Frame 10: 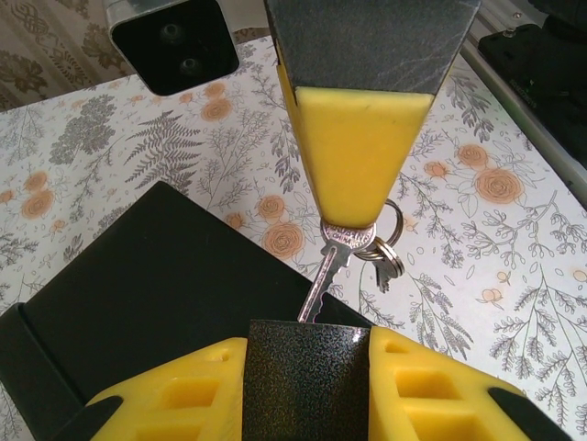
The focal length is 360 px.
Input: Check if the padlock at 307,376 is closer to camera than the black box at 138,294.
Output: yes
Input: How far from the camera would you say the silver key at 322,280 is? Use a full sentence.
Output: The estimated depth of the silver key at 322,280 from the camera is 100mm.
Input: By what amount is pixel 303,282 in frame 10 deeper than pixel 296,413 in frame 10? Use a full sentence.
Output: Pixel 303,282 in frame 10 sits deeper in the scene than pixel 296,413 in frame 10, by 35mm.
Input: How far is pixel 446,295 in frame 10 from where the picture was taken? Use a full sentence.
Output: The image puts pixel 446,295 in frame 10 at a depth of 279mm.
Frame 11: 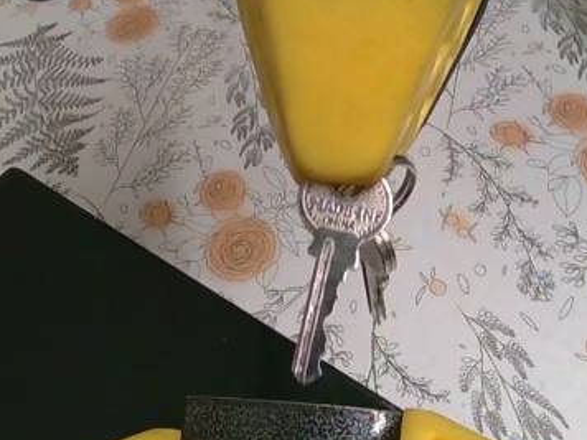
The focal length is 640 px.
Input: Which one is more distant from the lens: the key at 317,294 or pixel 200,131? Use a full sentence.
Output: Between the key at 317,294 and pixel 200,131, the one lying at greater depth is pixel 200,131.
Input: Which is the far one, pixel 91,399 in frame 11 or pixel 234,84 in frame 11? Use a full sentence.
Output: Out of pixel 91,399 in frame 11 and pixel 234,84 in frame 11, the one further from the camera is pixel 234,84 in frame 11.
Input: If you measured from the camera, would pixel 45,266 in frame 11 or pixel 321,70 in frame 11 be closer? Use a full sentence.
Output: Between pixel 45,266 in frame 11 and pixel 321,70 in frame 11, the one closer to the camera is pixel 321,70 in frame 11.
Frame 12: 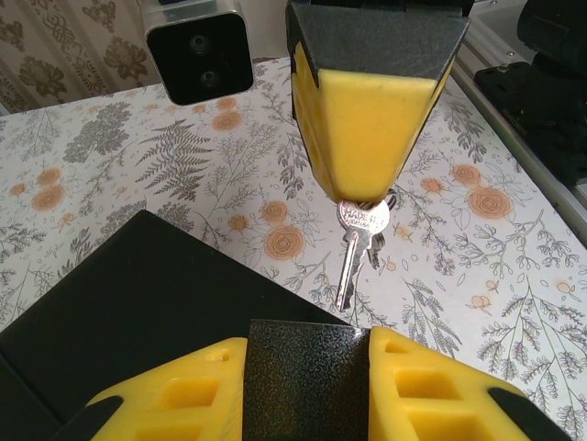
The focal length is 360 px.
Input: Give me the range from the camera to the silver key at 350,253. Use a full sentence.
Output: The range from the camera to the silver key at 350,253 is 106mm.
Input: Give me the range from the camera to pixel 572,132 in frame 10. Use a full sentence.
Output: From where the picture was taken, pixel 572,132 in frame 10 is about 330mm away.
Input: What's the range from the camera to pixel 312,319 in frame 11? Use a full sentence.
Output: In camera coordinates, pixel 312,319 in frame 11 has a depth of 102mm.
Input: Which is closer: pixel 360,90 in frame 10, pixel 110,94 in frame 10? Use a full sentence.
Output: Of pixel 110,94 in frame 10 and pixel 360,90 in frame 10, the one nearer the lens is pixel 360,90 in frame 10.
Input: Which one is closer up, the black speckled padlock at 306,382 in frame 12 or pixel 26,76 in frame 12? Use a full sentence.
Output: Between pixel 26,76 in frame 12 and the black speckled padlock at 306,382 in frame 12, the nearer to the camera turns out to be the black speckled padlock at 306,382 in frame 12.
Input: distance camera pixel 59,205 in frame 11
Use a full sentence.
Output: Pixel 59,205 in frame 11 has a depth from the camera of 136mm.
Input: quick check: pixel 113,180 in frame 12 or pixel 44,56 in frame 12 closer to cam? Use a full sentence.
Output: Looking at pixel 113,180 in frame 12 and pixel 44,56 in frame 12, what sits nearer the lens is pixel 113,180 in frame 12.
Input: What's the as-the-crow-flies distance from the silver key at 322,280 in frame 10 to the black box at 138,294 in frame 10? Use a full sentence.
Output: Between the silver key at 322,280 in frame 10 and the black box at 138,294 in frame 10, the distance is 67mm.
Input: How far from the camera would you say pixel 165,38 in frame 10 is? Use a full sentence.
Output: From where the picture was taken, pixel 165,38 in frame 10 is about 134mm away.
